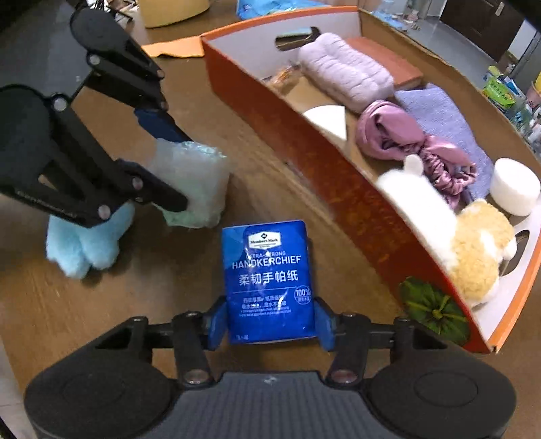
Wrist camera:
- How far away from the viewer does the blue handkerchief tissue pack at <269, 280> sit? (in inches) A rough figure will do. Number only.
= 5
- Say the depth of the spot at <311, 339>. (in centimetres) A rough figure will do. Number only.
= 16
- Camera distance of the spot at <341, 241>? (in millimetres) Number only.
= 183
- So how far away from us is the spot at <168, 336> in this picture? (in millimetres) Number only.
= 85
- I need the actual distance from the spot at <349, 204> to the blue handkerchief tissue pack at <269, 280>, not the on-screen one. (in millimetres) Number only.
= 69
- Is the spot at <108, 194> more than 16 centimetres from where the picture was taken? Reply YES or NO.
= NO
